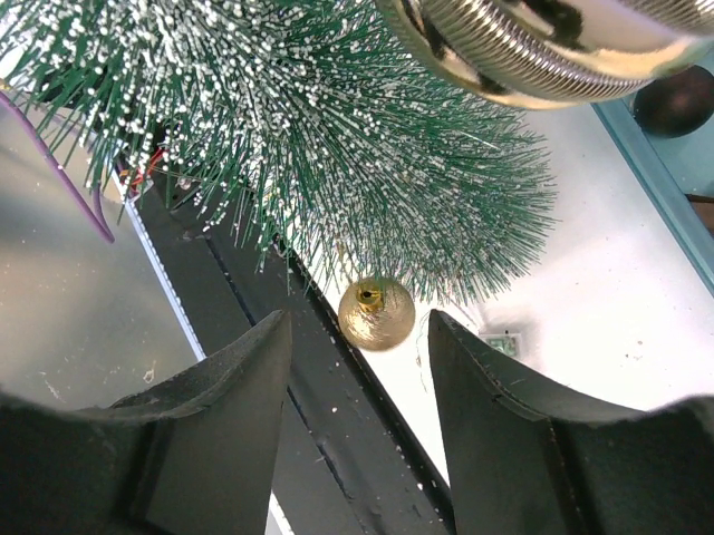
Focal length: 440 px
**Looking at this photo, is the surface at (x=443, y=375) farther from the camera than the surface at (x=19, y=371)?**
Nope

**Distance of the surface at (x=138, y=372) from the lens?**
About 0.444 meters.

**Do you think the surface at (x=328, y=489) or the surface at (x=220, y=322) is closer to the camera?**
The surface at (x=328, y=489) is closest.

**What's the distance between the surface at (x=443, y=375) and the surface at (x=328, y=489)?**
About 0.290 meters.

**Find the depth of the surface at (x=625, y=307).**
It's 0.310 meters away.

